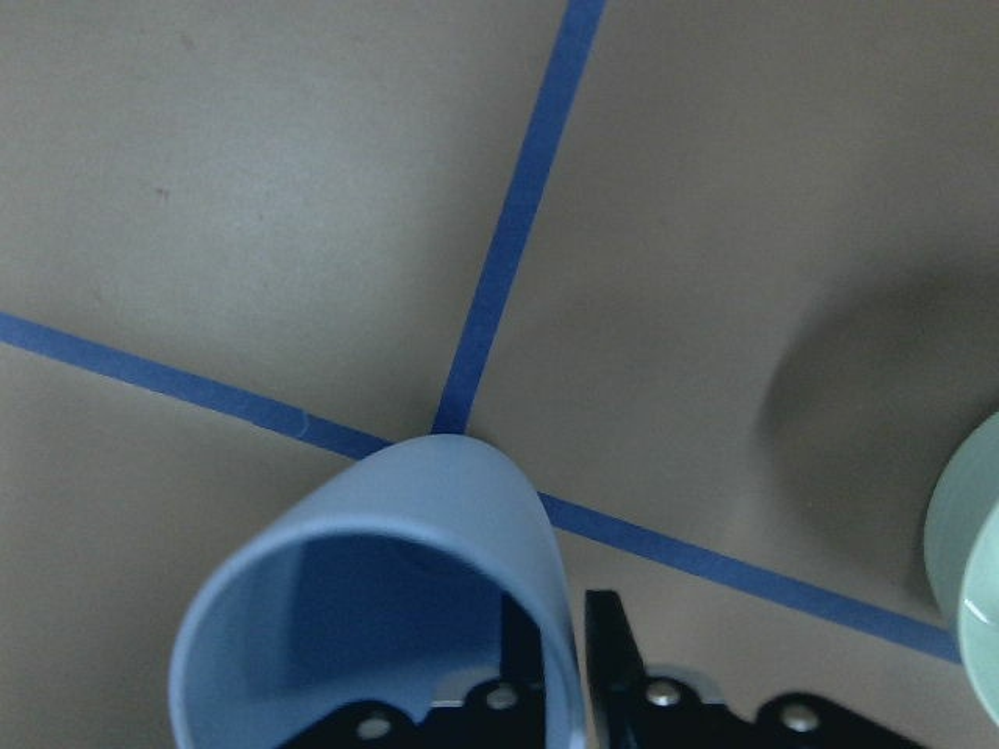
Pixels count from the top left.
In the gripper's frame, the mint green bowl at (962, 518) sits relative to its pointing line, up or down, at 16 millimeters up.
The mint green bowl at (962, 518) lies ahead of the gripper tips, along the gripper axis, by 34 millimeters.
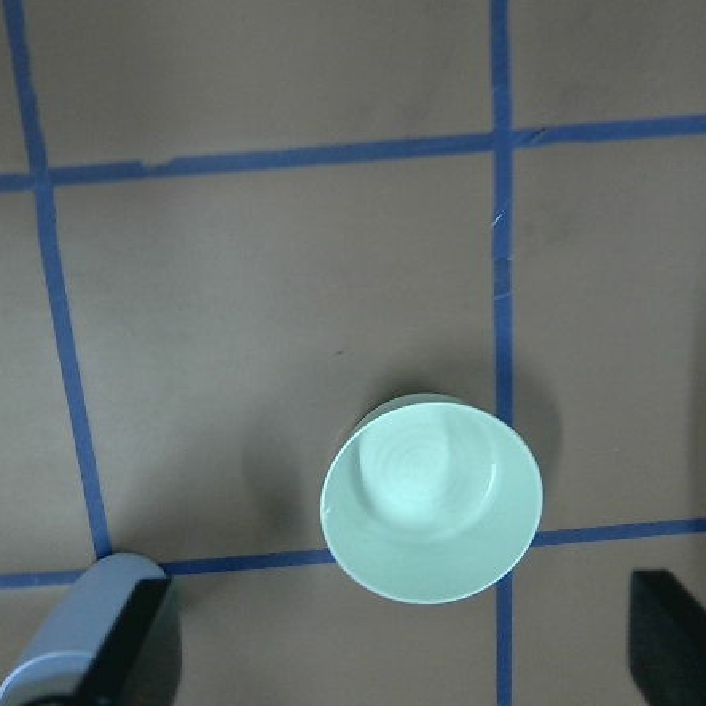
The mint green bowl at (431, 502) lies ahead of the gripper tips, along the gripper axis, by 276 millimeters.
